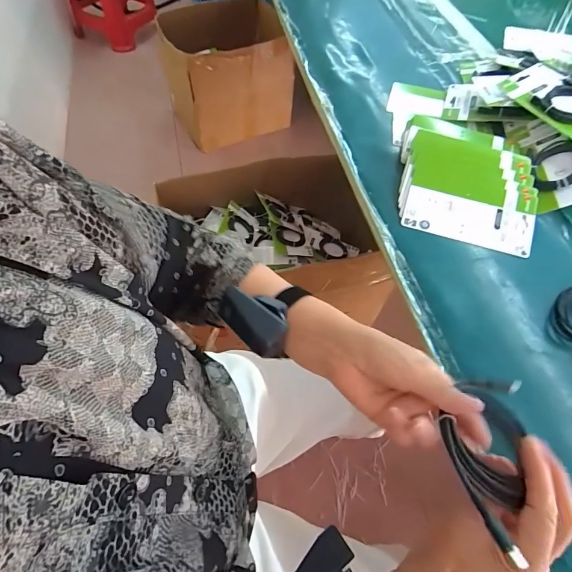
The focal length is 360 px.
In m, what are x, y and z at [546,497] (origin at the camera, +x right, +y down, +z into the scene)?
(0.173, 0.141, 0.239)

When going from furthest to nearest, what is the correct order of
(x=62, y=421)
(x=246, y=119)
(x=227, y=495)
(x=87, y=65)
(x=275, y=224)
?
(x=87, y=65) → (x=246, y=119) → (x=275, y=224) → (x=227, y=495) → (x=62, y=421)

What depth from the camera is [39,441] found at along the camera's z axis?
0.561 ft

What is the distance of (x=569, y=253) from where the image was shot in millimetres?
526

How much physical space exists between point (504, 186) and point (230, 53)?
1.24 metres

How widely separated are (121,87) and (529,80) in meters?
2.06

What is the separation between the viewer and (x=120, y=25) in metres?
2.04

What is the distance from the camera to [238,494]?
31.5cm

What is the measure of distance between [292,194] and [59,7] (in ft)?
6.05

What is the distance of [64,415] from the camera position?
0.17m

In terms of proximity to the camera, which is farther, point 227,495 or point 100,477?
point 227,495

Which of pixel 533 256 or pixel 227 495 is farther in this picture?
pixel 533 256

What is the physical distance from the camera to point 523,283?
0.49 m

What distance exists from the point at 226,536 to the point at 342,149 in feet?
1.80

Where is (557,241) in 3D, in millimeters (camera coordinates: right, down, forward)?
(406, -67, 539)

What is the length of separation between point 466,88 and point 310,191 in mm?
494

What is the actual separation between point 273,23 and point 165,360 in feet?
5.86

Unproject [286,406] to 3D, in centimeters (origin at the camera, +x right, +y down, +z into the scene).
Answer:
(0.0, 19.9, 59.4)

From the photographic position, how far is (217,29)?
1.63 metres

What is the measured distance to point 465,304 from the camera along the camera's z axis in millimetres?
471

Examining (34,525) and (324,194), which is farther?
(324,194)

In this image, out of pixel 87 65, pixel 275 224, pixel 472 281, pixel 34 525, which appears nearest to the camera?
pixel 34 525

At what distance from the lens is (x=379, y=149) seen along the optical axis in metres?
0.64
